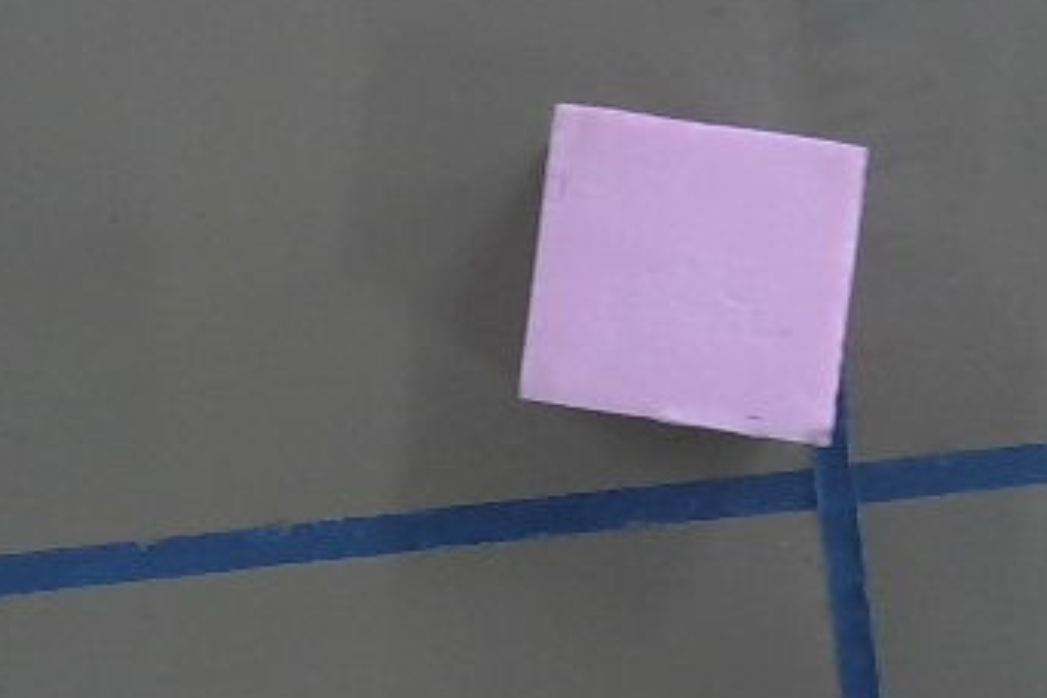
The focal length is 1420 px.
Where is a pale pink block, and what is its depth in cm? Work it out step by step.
Position in the image: (696, 246)
Edges: (538, 252), (850, 296)
Apparent size = √((850 - 538)² + (296 - 252)²) = 315 px
Real size ≈ 6.2 cm
Distance = focal length · real size / apparent size = 1420 · 6.2 / 315 = 27.9 cm
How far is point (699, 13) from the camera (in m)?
0.34
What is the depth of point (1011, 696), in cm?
34.1
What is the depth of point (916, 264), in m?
0.34
